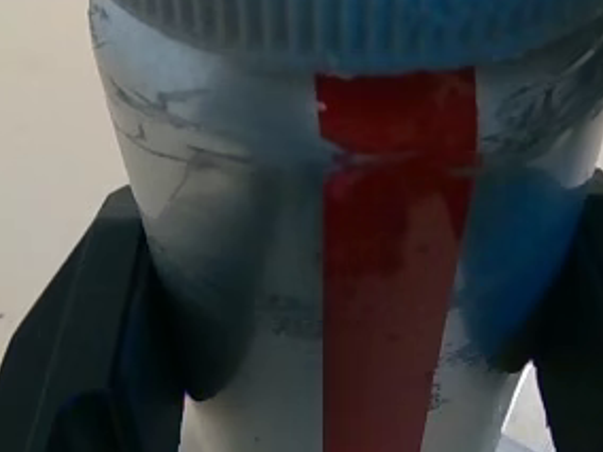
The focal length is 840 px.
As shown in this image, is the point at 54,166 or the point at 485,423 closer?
the point at 485,423

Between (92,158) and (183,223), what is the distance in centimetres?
20.6

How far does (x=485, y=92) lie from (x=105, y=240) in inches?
1.94

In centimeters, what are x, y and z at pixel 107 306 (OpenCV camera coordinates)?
(-2.0, 0.8, 8.6)

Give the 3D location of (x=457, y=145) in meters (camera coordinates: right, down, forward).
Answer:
(0.012, -0.006, 0.066)

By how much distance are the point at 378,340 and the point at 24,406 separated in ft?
0.111

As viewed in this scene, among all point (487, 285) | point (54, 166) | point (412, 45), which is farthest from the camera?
point (54, 166)

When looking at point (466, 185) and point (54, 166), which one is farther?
point (54, 166)

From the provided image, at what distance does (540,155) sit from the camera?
7.2 cm

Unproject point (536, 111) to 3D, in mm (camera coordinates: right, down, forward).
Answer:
(19, -9, 67)

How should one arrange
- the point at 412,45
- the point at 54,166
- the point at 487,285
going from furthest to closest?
1. the point at 54,166
2. the point at 487,285
3. the point at 412,45

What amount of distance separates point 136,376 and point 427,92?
0.137 ft

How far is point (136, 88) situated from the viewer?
0.230ft

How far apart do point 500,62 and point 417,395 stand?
0.043 meters

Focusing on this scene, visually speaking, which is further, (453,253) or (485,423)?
(485,423)

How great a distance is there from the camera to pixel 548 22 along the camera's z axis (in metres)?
0.059

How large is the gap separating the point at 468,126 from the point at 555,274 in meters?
0.033

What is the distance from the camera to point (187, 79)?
0.214 feet

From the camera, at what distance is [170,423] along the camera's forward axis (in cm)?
10.0

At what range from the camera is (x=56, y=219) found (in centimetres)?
25.5

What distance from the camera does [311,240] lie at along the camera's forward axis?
0.240ft

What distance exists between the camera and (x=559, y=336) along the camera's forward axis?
0.315 feet

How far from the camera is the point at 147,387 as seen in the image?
89 mm
